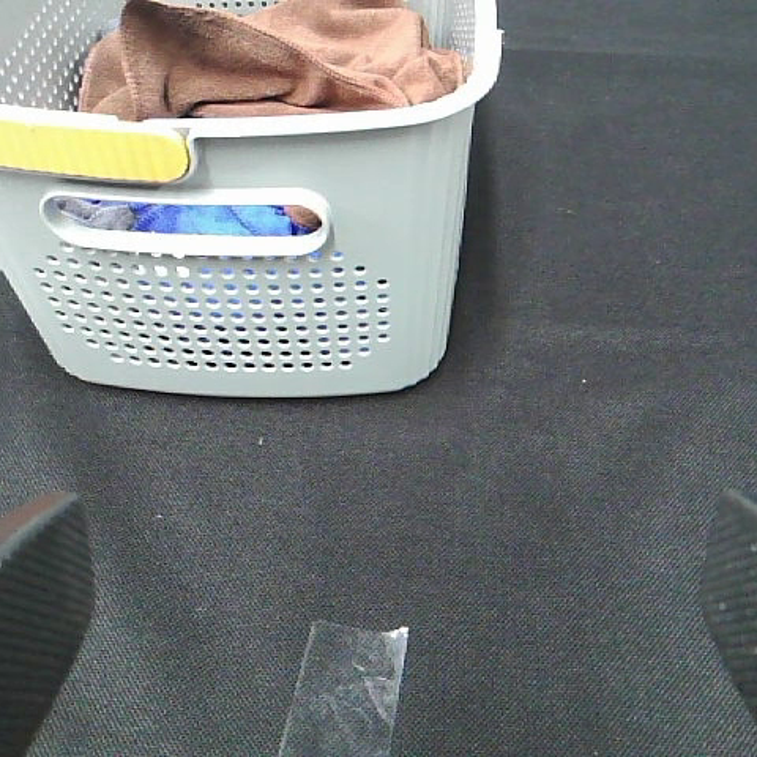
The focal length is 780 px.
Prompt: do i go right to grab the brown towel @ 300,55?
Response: No

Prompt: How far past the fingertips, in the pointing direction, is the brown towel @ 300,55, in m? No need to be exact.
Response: 0.40 m more.

